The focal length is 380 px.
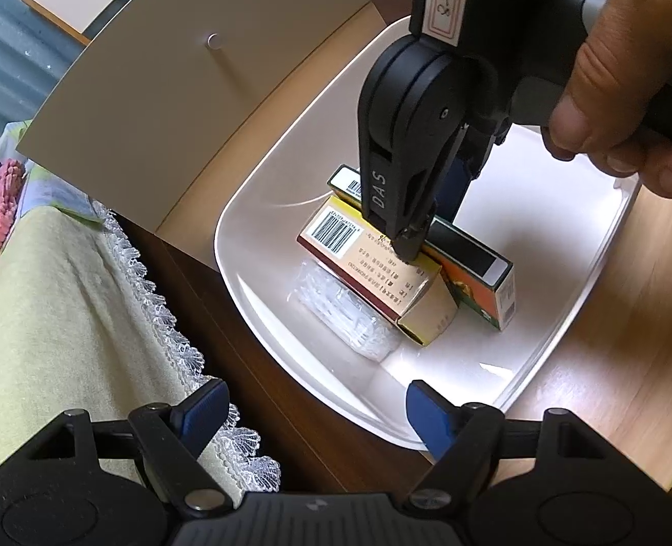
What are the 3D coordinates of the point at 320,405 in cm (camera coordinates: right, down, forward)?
(-2.2, 19.2, 53.7)

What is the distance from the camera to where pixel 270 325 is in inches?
9.04

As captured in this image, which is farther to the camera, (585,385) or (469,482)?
(585,385)

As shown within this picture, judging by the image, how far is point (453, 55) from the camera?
94 millimetres

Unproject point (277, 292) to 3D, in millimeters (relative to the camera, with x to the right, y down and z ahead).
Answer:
(-42, 14, 275)

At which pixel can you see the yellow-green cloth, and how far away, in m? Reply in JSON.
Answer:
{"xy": [36, 291], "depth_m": 0.345}

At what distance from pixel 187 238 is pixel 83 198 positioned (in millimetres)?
589

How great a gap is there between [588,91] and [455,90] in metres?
0.042

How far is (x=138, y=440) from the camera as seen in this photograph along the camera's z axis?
0.255 feet

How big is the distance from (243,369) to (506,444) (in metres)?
0.599

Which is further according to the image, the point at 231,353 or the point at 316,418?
the point at 231,353

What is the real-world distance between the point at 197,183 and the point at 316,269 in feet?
0.676

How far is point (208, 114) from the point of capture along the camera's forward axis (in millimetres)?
373

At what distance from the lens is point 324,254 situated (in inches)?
10.54

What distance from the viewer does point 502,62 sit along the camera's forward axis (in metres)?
0.103

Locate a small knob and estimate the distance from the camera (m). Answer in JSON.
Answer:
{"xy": [214, 40], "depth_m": 0.331}

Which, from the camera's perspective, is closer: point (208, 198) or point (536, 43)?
point (536, 43)

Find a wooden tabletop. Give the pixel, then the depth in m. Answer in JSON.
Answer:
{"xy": [636, 353], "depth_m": 0.205}

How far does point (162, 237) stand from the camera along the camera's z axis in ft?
1.361

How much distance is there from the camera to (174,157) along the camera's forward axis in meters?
0.374
